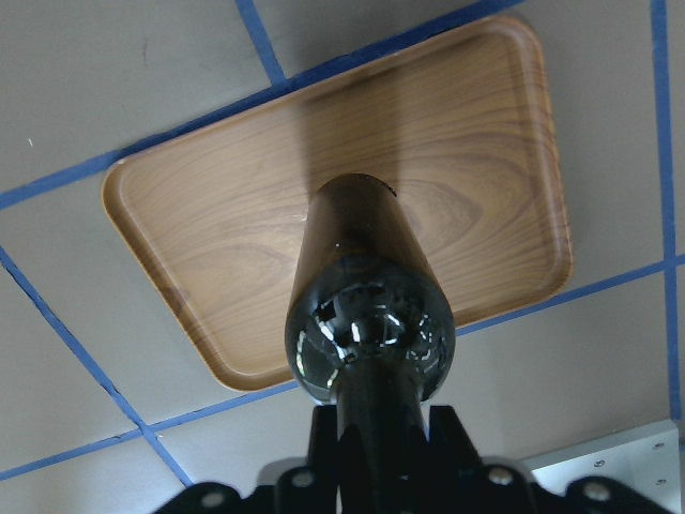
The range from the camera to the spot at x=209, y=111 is 32.8 cm.
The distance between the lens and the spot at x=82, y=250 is 37.1 cm.
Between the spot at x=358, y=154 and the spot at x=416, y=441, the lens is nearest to the spot at x=416, y=441.
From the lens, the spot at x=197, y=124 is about 33.1 cm away.
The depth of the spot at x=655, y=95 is 33.9 cm.
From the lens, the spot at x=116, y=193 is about 34.9 cm away.
